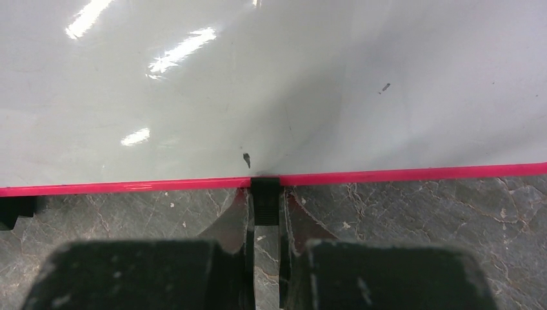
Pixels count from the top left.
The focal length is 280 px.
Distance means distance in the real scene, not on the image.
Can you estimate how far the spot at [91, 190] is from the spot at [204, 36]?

Around 10.4 cm, point to point.

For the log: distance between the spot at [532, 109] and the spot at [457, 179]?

About 4.5 cm.

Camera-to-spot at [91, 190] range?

Its depth is about 15.3 cm.

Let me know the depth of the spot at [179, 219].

The spot at [179, 219] sits about 16.5 cm away.

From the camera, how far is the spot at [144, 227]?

16.8 cm, roughly.

